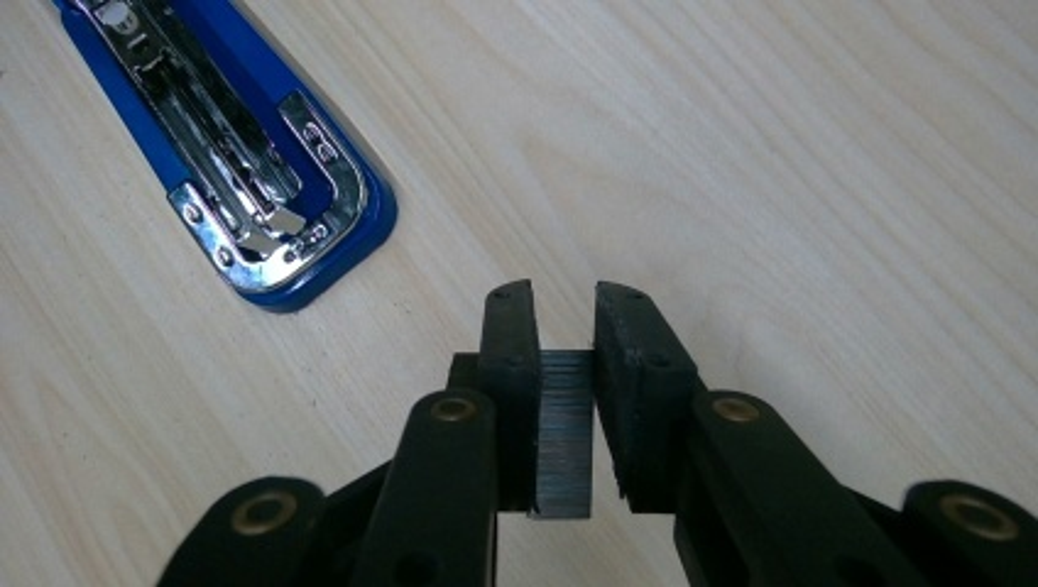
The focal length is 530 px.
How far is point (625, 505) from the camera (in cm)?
15.8
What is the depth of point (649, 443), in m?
0.075
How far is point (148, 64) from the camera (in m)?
0.162
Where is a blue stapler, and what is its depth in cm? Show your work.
Location: (282, 201)
Edges: (156, 171), (290, 68)
Size in the image = √((290 − 156)² + (171 − 68)²) = 169 px
Physical size ≈ 5.2 cm
Depth = focal length × physical size ÷ size in the image = 530 × 5.2 ÷ 169 = 16.3 cm
